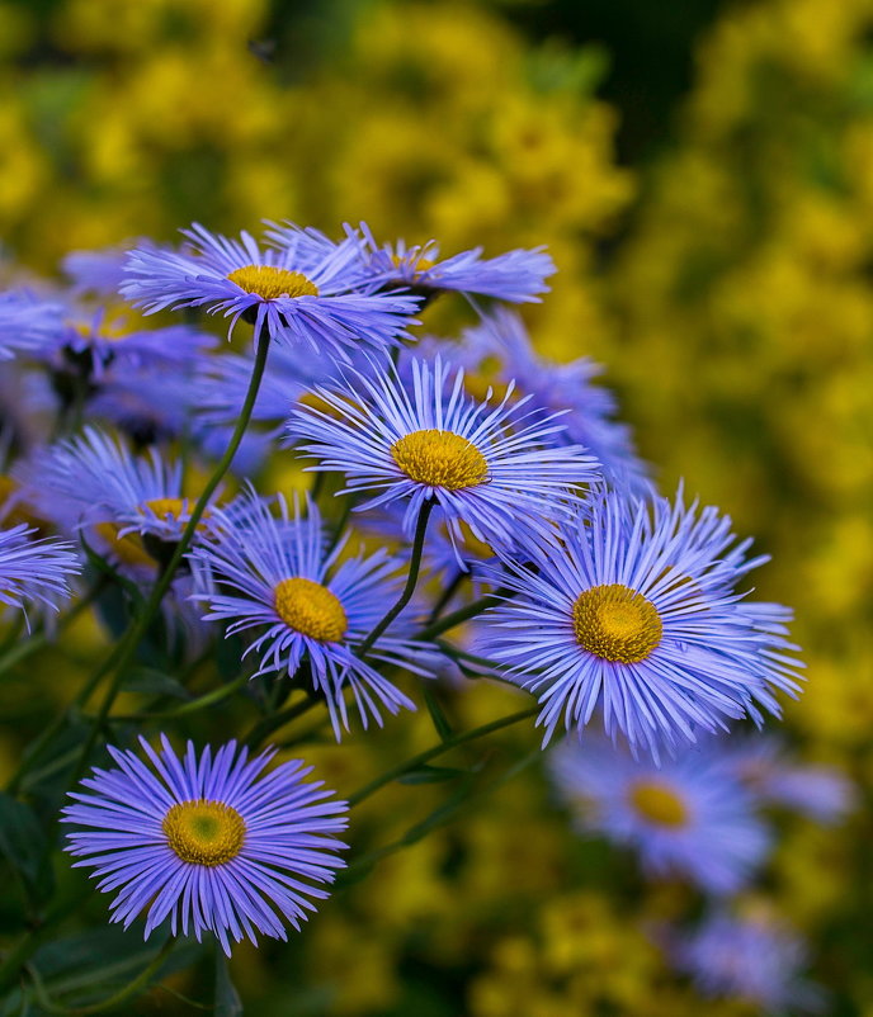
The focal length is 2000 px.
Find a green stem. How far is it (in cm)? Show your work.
Pixel: (177, 553)
Endpoints: (74, 781), (268, 332)
Span in the image = √((268 − 74)² + (781 − 332)²) = 489 px
Actual span ≈ 7.3 cm
Distance = focal length × actual span ÷ span in the image = 2000 × 7.3 ÷ 489 = 29.9 cm
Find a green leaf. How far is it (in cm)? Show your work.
Pixel: (430, 775)
Endpoints: (397, 777), (468, 771)
Span in the image = √((468 − 397)² + (777 − 771)²) = 71 px
Actual span ≈ 1.1 cm
Distance = focal length × actual span ÷ span in the image = 2000 × 1.1 ÷ 71 = 31.0 cm
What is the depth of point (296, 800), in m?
0.30
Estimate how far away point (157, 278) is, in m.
0.30
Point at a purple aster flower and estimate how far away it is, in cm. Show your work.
Pixel: (638, 627)
Endpoints: (504, 583), (793, 670)
Span in the image = √((793 − 504)² + (670 − 583)²) = 302 px
Actual span ≈ 4.6 cm
Distance = focal length × actual span ÷ span in the image = 2000 × 4.6 ÷ 302 = 30.5 cm
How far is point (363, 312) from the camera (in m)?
0.31
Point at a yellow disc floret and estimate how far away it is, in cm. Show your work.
Pixel: (440, 459)
Endpoints: (391, 446), (487, 472)
Span in the image = √((487 − 391)² + (472 − 446)²) = 99 px
Actual span ≈ 1.5 cm
Distance = focal length × actual span ÷ span in the image = 2000 × 1.5 ÷ 99 = 30.3 cm
